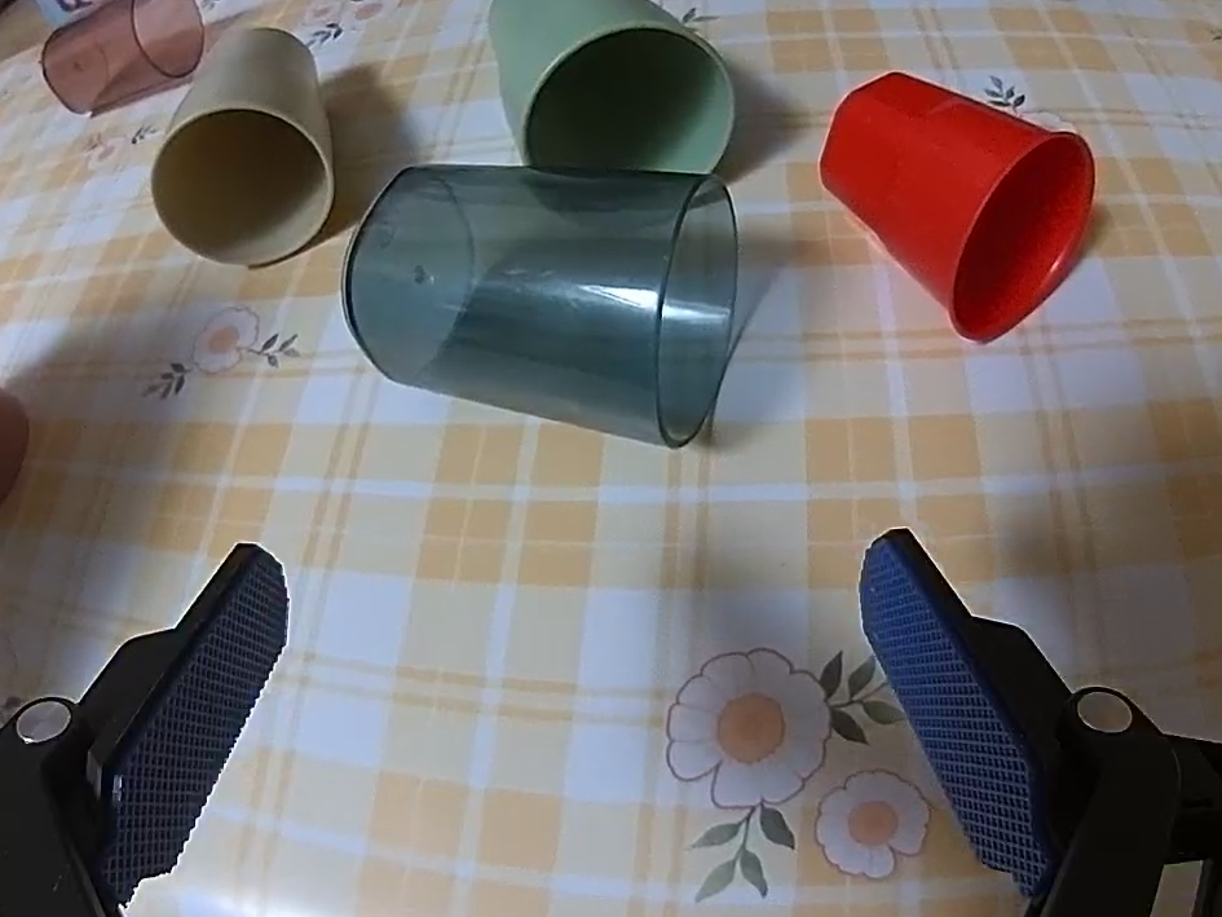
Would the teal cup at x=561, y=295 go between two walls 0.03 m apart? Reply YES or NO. NO
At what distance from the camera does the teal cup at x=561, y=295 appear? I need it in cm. Relative to the camera, the teal cup at x=561, y=295 sits at a depth of 18.7 cm.
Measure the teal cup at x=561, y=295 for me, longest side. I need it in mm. Along its longest axis, the teal cup at x=561, y=295 measures 109 mm.
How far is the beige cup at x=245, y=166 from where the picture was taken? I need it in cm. From the lens, the beige cup at x=245, y=166 is about 31.3 cm away.
